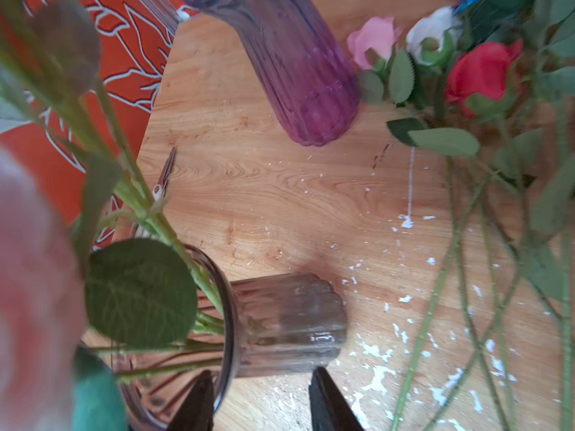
1. Swiping the red rose at (480, 71) away from the gripper: right or left, from the camera's view?
right
2. Scanning the photo from its left edge to its right, does the centre come before or after the pink bloom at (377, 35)?
before
3. After a left-right flip of the image, is the pink bloom to the left or right of the red rose at (480, 71)?
right
